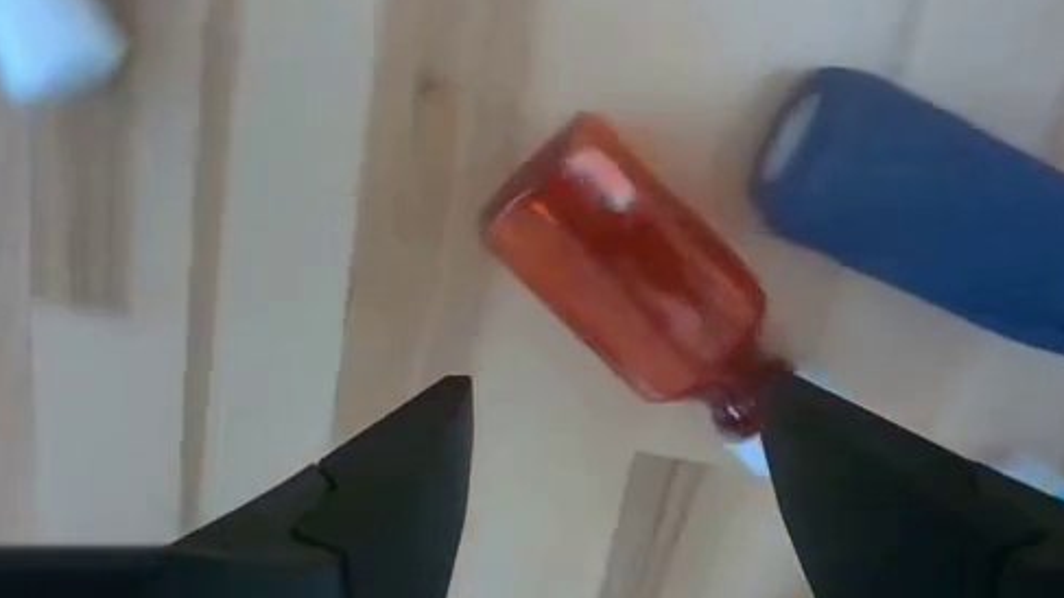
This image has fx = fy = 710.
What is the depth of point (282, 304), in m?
0.195
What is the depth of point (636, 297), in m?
0.168
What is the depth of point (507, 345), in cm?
20.0
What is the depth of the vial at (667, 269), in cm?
17.1
